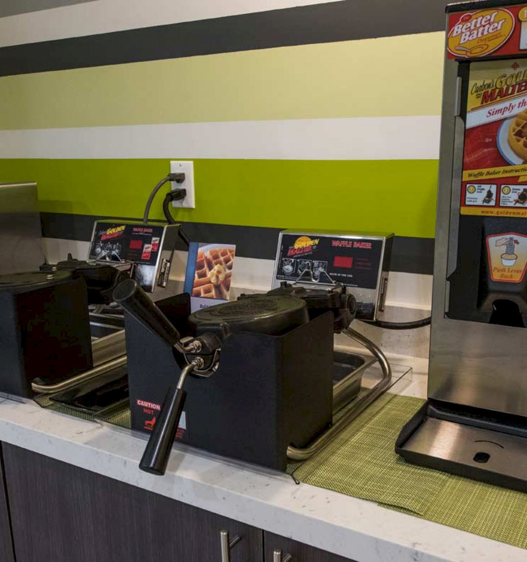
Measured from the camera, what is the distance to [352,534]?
69 centimetres

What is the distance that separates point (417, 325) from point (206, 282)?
0.45 meters

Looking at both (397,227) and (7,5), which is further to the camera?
(7,5)

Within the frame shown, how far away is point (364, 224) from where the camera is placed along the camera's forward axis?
4.17ft

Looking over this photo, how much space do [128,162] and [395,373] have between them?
0.88 m

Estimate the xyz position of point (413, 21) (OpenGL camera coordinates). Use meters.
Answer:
(0.28, 0.49, -1.13)

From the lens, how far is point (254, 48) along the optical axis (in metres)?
1.32

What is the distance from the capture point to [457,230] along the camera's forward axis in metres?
0.86

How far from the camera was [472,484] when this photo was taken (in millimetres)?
769

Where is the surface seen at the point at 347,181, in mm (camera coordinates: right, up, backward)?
(176, 209, -1267)

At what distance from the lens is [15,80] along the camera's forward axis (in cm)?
175

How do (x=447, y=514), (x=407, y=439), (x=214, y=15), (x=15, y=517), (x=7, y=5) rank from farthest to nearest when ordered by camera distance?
(x=7, y=5), (x=214, y=15), (x=15, y=517), (x=407, y=439), (x=447, y=514)

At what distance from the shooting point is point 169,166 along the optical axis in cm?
150

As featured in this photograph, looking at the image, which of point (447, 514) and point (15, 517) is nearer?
point (447, 514)

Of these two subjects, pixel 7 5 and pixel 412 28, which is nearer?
pixel 412 28

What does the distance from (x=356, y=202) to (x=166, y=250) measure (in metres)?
0.45

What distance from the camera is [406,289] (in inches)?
49.2

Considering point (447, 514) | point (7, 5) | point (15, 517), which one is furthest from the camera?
point (7, 5)

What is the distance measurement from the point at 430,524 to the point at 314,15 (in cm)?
99

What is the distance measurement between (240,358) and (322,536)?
23 centimetres

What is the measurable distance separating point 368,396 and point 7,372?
619mm

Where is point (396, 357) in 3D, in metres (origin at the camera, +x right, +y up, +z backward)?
(0.28, -0.16, -1.25)

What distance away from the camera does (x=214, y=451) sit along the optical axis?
83 centimetres
